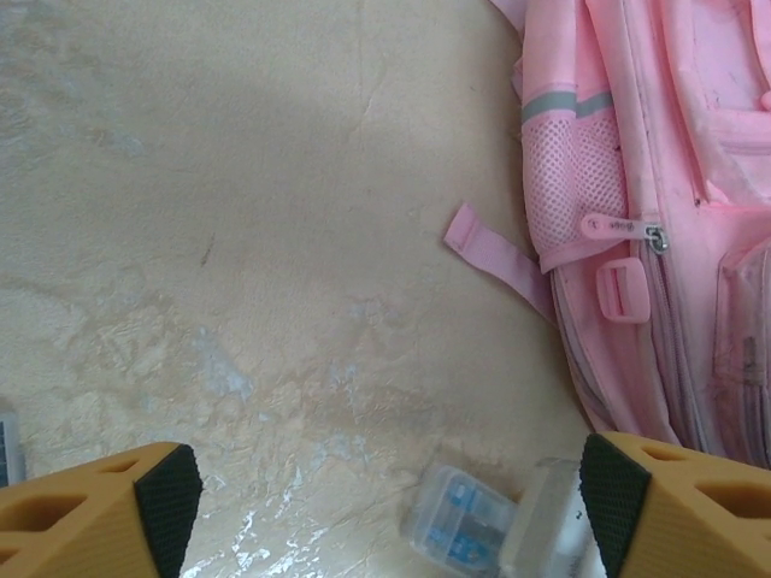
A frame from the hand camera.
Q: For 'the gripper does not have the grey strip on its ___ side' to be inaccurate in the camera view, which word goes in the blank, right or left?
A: right
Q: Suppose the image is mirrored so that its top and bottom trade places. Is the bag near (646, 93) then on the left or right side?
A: right
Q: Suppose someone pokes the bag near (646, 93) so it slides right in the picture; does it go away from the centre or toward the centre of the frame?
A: away from the centre
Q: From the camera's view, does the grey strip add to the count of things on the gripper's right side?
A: yes
